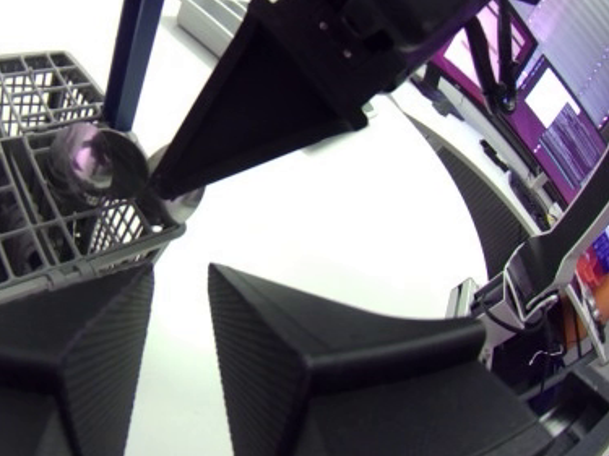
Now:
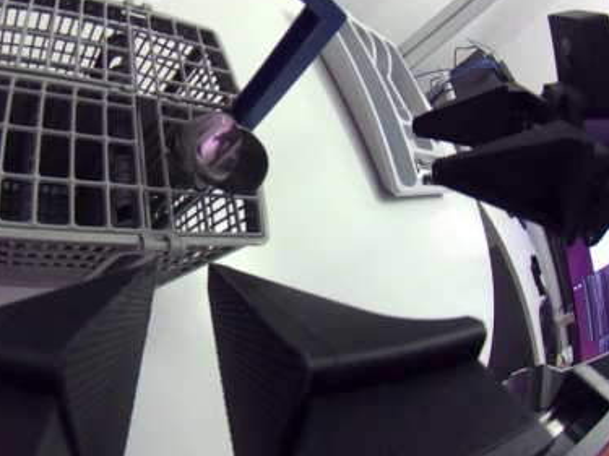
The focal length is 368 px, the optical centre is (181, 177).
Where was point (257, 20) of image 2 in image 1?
hidden
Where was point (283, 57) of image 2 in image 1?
[128, 42]
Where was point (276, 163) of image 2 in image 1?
hidden
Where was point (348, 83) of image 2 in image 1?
hidden
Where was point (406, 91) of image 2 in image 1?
hidden
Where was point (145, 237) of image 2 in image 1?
[52, 275]
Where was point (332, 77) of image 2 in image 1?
[215, 56]
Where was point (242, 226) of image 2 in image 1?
[156, 227]
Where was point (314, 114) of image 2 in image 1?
hidden
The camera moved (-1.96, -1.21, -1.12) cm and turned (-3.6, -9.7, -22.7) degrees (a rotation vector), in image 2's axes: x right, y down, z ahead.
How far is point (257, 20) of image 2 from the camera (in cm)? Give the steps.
In image 1: hidden, so can't triangulate
Depth ≈ 52.6 cm
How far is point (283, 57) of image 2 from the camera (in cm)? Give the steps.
In image 1: (128, 42)
Lens distortion: too large to triangulate
Depth ≈ 15.9 cm
